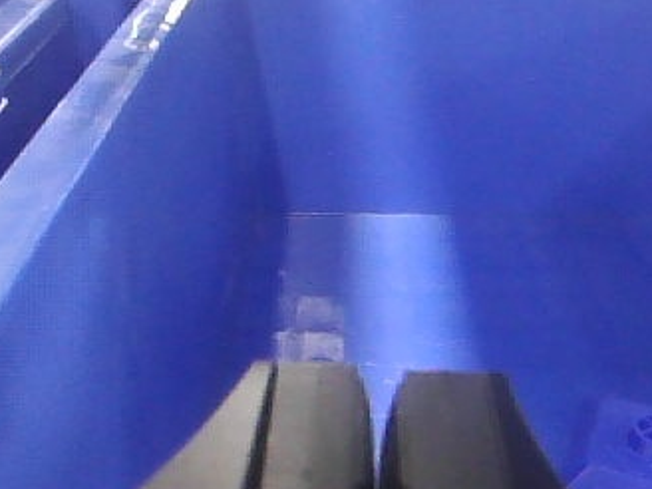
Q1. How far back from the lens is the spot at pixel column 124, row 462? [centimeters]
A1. 28.1 centimetres.

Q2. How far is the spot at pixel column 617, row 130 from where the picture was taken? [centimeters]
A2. 55.6 centimetres.

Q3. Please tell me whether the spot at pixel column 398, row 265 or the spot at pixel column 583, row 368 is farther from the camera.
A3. The spot at pixel column 398, row 265.

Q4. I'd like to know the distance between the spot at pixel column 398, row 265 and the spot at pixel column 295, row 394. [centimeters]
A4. 41.7 centimetres.

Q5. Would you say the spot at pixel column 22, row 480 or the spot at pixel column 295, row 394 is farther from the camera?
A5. The spot at pixel column 22, row 480.

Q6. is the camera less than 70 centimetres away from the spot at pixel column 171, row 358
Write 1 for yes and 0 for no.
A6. 1

